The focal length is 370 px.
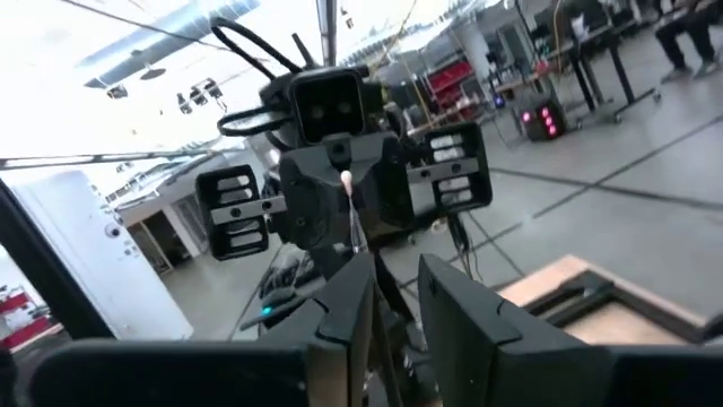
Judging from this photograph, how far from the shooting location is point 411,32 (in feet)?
15.331

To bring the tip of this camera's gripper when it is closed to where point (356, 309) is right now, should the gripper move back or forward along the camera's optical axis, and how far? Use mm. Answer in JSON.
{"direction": "back", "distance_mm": 39}

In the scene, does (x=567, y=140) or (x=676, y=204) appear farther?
(x=567, y=140)

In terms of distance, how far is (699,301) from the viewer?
1504mm

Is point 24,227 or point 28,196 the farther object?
point 28,196

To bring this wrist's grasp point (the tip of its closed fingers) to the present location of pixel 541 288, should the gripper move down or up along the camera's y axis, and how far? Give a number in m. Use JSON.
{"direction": "down", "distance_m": 0.142}

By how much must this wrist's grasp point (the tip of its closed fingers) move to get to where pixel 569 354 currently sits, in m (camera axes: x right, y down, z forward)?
(0.013, -0.001, -0.067)

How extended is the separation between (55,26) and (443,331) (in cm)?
469.6

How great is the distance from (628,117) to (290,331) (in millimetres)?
4887

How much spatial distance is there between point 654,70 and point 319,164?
5.708 metres

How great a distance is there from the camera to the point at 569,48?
13.835ft

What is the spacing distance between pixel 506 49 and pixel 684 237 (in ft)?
11.412

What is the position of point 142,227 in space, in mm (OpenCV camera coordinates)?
(-3042, 321, 5065)

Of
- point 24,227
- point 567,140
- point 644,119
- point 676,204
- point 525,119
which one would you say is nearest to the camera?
point 24,227

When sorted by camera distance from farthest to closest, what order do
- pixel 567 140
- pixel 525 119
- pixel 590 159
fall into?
pixel 525 119 > pixel 567 140 > pixel 590 159

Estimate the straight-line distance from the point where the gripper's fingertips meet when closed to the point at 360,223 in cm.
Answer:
6.7

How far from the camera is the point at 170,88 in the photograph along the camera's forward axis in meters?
4.604

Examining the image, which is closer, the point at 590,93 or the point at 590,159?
the point at 590,159

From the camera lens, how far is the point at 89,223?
11.778ft

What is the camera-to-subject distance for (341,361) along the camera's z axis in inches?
2.11

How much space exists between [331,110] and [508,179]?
404.4 centimetres

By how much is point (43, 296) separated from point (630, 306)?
2.796 ft

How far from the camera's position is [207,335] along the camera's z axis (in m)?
3.780

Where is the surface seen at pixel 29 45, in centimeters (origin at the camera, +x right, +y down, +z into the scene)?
(-308.6, -147.7, 338.4)

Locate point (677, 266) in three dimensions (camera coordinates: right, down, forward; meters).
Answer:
(1.505, 0.293, 1.731)

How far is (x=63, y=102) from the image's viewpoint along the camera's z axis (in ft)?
13.522

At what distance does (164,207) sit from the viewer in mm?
4899
